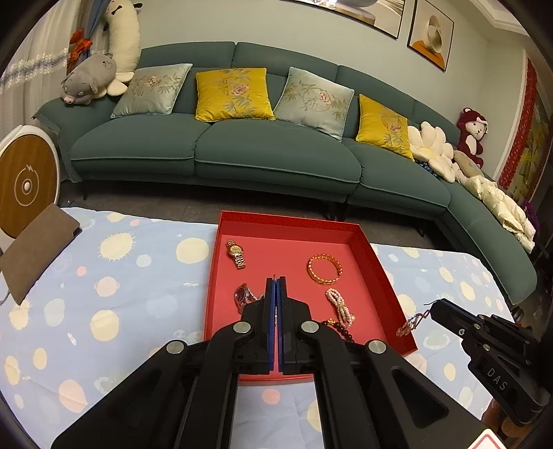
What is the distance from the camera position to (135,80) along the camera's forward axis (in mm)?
829

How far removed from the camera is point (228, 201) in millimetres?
1091

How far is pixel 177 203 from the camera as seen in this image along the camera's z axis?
39.50 inches

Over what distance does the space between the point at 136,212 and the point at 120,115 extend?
59.4cm

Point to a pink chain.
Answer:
(409, 323)

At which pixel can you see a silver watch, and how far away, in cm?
(243, 296), 25.1 cm

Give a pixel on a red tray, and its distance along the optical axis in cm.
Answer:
[384,276], 28.2 cm

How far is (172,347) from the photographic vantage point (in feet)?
0.207

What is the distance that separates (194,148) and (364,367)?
86.2 centimetres

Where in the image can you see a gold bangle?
(324, 268)

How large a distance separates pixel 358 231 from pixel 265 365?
0.334m

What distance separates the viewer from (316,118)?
1.052 metres

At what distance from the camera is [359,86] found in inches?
45.40

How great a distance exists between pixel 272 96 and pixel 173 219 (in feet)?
2.890

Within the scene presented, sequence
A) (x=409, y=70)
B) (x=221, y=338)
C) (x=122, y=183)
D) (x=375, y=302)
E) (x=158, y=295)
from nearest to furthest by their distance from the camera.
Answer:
(x=221, y=338) < (x=158, y=295) < (x=375, y=302) < (x=122, y=183) < (x=409, y=70)

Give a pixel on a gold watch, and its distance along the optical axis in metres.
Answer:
(236, 252), 0.307 metres

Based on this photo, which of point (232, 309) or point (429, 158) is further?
point (429, 158)

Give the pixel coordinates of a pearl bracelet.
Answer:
(340,307)

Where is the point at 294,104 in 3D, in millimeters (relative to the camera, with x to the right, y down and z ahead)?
(92, -707, 1039)

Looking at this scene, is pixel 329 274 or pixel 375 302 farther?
pixel 329 274

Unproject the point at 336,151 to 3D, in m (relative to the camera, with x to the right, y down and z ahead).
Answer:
(0.266, -0.363, 0.892)

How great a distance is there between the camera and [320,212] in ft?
3.871

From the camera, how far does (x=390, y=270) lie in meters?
0.362
